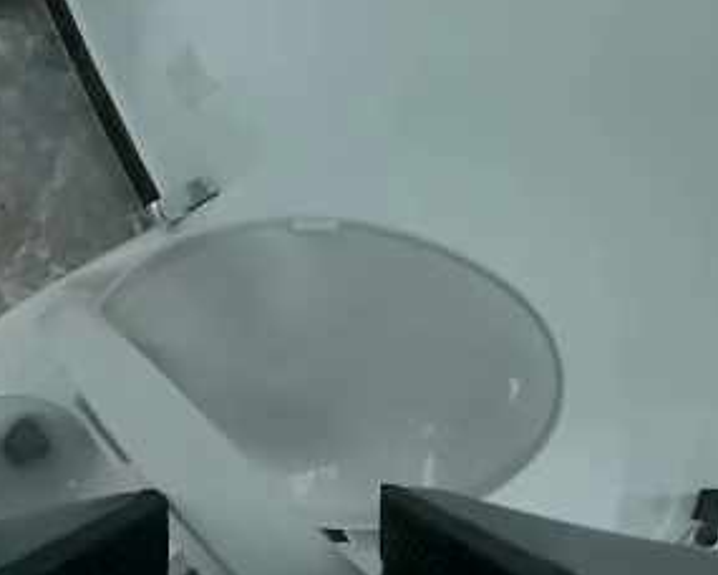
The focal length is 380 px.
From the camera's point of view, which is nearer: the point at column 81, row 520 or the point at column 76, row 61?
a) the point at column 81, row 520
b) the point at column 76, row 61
a
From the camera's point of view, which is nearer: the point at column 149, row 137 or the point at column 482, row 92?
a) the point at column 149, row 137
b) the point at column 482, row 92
b
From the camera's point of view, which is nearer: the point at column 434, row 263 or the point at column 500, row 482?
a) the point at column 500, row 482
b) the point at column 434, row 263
b
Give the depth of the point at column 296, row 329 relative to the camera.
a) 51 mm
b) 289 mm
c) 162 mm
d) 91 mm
b
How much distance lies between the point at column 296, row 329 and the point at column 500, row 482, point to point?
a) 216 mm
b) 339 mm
a
